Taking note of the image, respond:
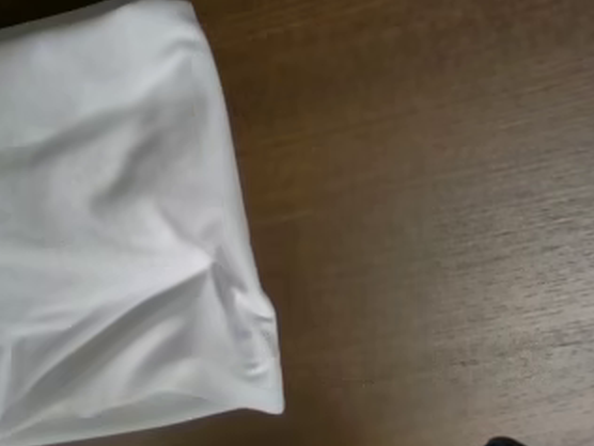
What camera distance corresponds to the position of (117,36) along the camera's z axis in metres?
0.235

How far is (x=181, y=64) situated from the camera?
0.798 ft

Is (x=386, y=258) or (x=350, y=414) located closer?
(x=386, y=258)

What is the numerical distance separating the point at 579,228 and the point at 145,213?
0.186 metres

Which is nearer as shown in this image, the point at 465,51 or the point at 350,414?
the point at 465,51

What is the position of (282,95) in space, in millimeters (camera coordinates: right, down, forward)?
(-7, -53, 257)

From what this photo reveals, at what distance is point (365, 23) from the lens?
0.826 feet

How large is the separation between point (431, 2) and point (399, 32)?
16mm

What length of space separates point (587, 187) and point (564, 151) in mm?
19

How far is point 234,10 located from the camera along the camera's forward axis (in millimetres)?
245

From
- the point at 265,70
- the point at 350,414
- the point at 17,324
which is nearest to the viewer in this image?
the point at 265,70

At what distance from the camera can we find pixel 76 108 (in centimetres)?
24.4

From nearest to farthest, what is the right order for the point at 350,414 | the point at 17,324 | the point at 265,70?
the point at 265,70 → the point at 17,324 → the point at 350,414

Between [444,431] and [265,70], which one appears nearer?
[265,70]

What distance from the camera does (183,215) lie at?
26.2cm

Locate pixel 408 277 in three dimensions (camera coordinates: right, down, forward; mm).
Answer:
(48, 25, 285)

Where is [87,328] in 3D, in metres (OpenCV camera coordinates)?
(-0.100, 0.050, 0.278)

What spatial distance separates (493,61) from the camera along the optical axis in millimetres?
261

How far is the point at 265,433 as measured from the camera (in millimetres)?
303

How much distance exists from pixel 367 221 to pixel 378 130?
0.039m

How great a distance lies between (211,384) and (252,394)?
20 millimetres

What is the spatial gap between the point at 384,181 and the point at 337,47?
0.059 m

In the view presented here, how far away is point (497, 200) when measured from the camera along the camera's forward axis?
0.278 metres
